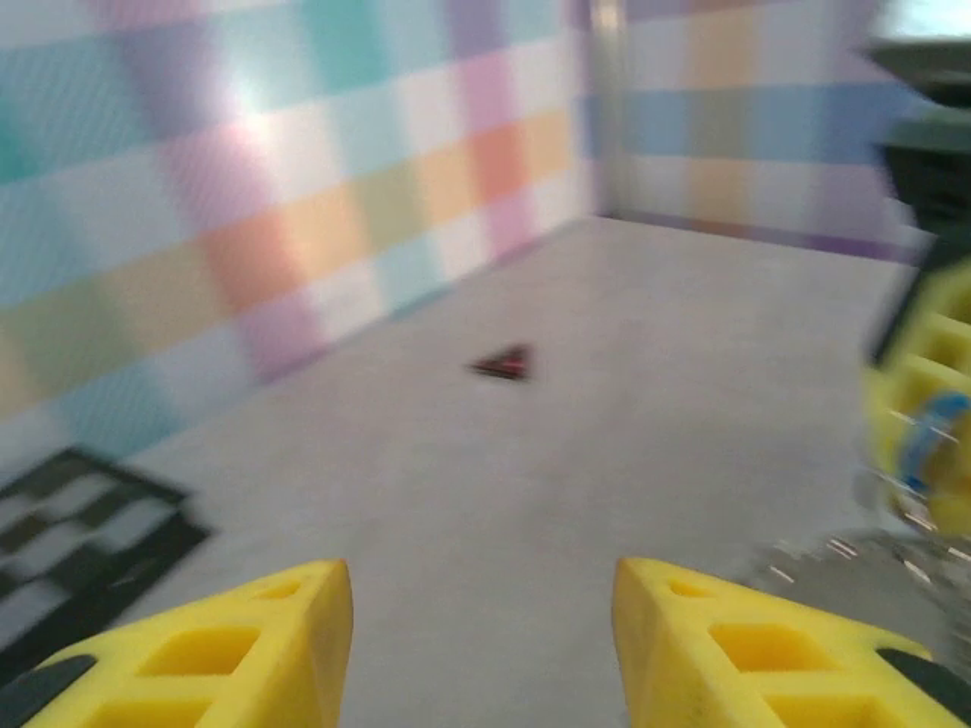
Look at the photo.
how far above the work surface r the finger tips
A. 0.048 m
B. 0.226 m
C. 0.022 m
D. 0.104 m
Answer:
B
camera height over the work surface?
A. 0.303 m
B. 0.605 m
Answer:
A
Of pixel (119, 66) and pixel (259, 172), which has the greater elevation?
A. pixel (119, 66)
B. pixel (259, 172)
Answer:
A
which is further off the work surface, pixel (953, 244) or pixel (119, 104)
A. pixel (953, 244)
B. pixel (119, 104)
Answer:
B
